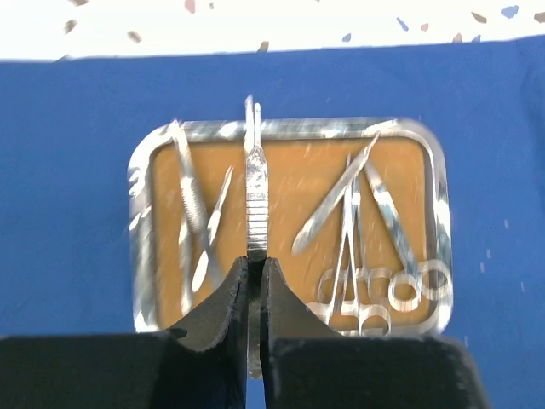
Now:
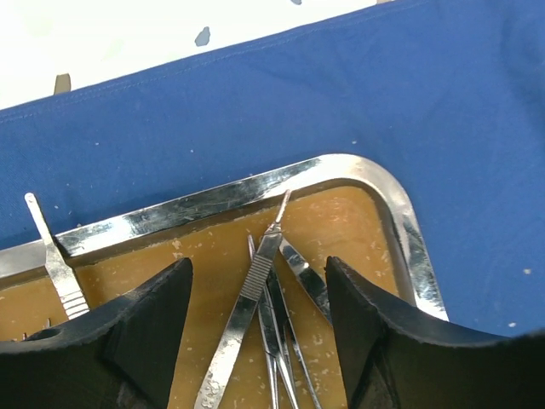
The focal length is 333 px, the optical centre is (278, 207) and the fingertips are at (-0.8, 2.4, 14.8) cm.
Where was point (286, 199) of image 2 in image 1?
[376, 137]
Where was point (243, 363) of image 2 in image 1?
[326, 228]
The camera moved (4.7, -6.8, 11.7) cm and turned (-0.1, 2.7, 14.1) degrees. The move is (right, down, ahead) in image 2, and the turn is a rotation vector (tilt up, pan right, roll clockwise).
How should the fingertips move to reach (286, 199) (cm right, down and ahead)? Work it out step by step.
In image 1: (376, 137)
Lens distortion: small
With the camera's turn undone = (376, 137) rotated by (0.1, -2.7, -14.1) degrees = (340, 118)
Shift in y = 118 - 199 = -81 px
Pixels from centre = 118 - 207 = -89 px
Depth = (focal length * move down - pixels from centre * move ahead) / shift = (333 * (-6.8) - (-89) * 11.7) / (-81) = (-2264.4 - (-1041.3)) / (-81) = -1223.1 / (-81) = 15.1 cm
Right of the camera = (x - centre x) * depth / focal length = (286 - 278) * 15.1 / 333 = 0.4 cm
Down from the camera = (y - centre y) * depth / focal length = (199 - 207) * 15.1 / 333 = -0.4 cm
Offset = (right, down, depth) - fingertips = (0.4, -0.4, 15.1) - (-0.8, 2.4, 14.8) = (1.2, -2.8, 0.3) cm
Between the fingers? no
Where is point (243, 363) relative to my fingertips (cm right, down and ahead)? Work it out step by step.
In image 1: (326, 228)
Lens distortion: small
With the camera's turn undone = (326, 228) rotated by (0.1, -2.7, -14.1) degrees = (314, 217)
Shift in y = 217 - 363 = -146 px
Pixels from centre = 217 - 207 = 10 px
Depth = (focal length * move down - pixels from centre * move ahead) / shift = (333 * (-6.8) - 10 * 11.7) / (-146) = (-2264.4 - 117) / (-146) = -2381.4 / (-146) = 16.3 cm
Right of the camera = (x - centre x) * depth / focal length = (243 - 278) * 16.3 / 333 = -1.7 cm
Down from the camera = (y - centre y) * depth / focal length = (363 - 207) * 16.3 / 333 = 7.6 cm
Offset = (right, down, depth) - fingertips = (-1.7, 7.6, 16.3) - (-0.8, 2.4, 14.8) = (-0.9, 5.2, 1.5) cm
Between the fingers? no
